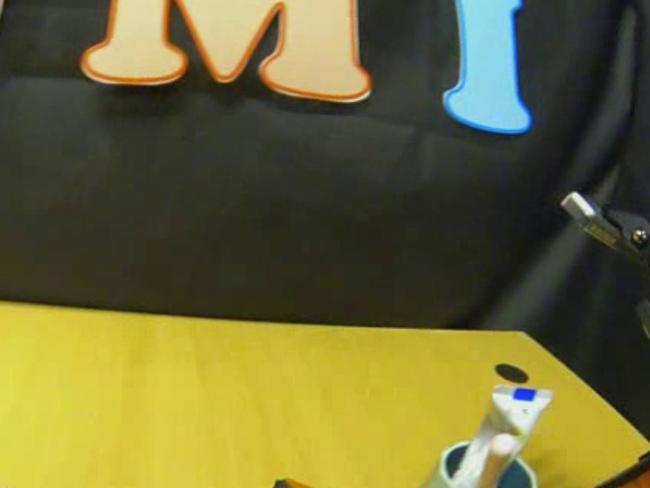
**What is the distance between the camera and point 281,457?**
Roughly 15.9 inches

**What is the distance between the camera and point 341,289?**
Roughly 28.3 inches

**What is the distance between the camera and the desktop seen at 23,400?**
Roughly 14.7 inches

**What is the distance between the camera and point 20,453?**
Roughly 11.9 inches

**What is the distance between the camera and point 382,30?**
Roughly 24.1 inches

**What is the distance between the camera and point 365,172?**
Roughly 26.2 inches

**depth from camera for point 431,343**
Roughly 29.1 inches

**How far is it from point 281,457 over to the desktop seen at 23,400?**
Roughly 9.9 inches

